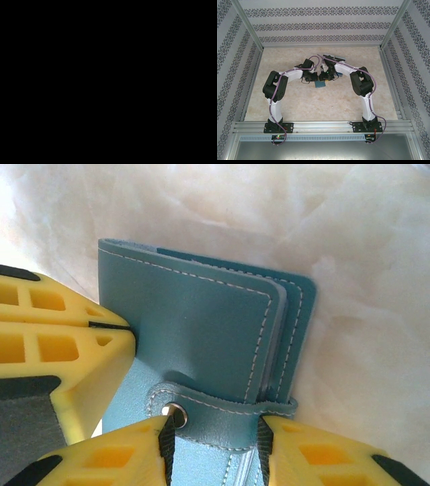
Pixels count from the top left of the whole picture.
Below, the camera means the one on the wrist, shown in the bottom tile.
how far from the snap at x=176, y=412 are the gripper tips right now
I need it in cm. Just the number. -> 1.5
